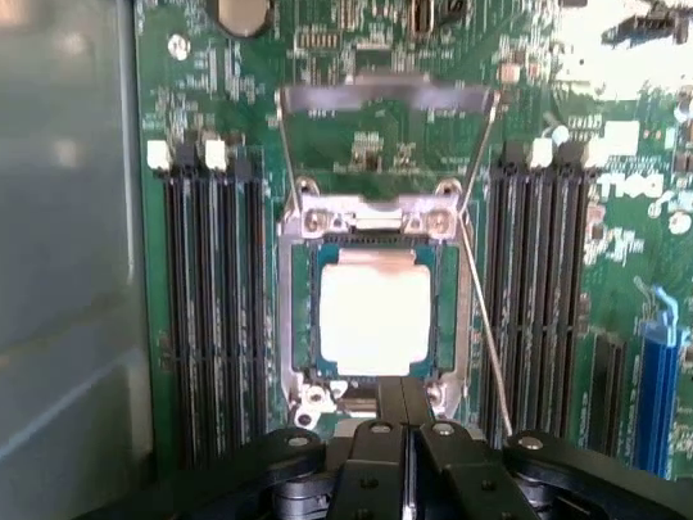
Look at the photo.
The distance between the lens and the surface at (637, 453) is 210mm.
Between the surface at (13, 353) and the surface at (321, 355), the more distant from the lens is the surface at (321, 355).
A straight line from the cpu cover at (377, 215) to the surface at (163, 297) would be 90mm long.
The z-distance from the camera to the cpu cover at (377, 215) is 190mm.
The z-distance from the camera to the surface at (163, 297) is 200mm.
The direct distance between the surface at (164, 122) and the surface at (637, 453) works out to 234mm.
